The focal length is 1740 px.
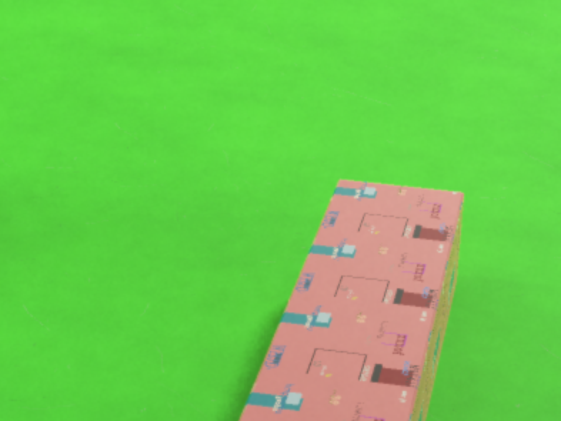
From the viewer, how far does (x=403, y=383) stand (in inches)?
20.48

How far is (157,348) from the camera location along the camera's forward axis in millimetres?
614

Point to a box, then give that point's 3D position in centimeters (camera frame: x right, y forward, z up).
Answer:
(349, 384), at (2.0, 51.8, -5.2)

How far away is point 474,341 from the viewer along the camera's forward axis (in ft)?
2.059

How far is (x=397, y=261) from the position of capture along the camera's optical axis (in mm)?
597

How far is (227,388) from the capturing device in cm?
59.0

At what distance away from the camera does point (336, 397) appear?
511 mm

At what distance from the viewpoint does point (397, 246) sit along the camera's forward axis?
1.998 feet

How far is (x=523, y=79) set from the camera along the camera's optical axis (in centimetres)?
89.2
